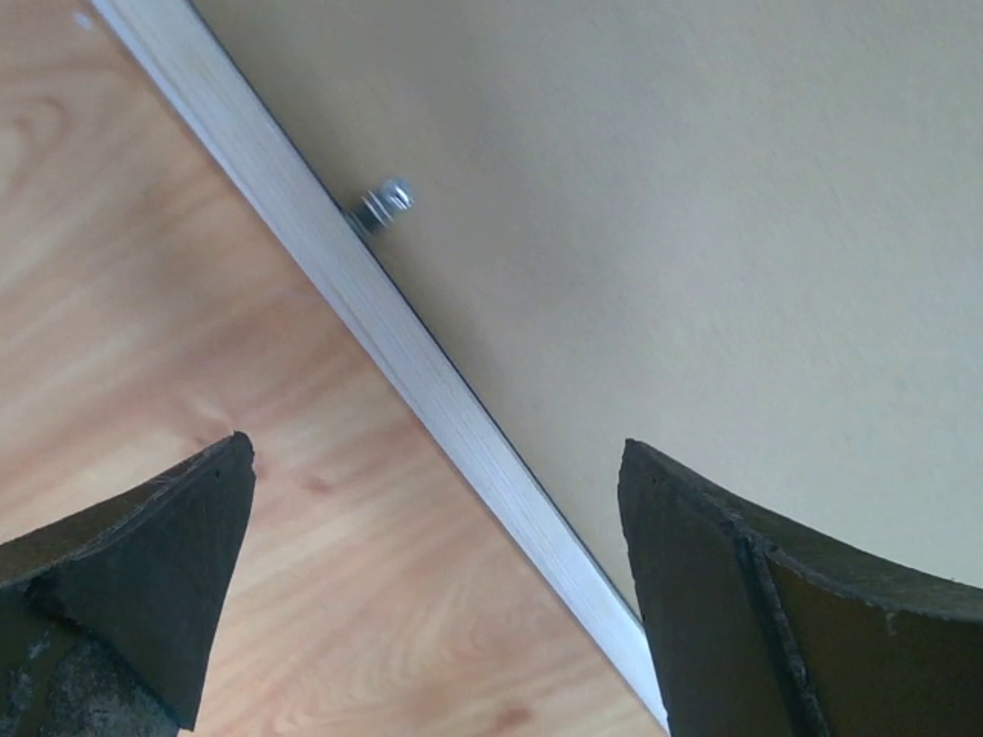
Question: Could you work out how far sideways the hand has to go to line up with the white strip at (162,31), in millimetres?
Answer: Left 64 millimetres

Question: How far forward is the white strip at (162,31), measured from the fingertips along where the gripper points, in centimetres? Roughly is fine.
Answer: ~8 centimetres

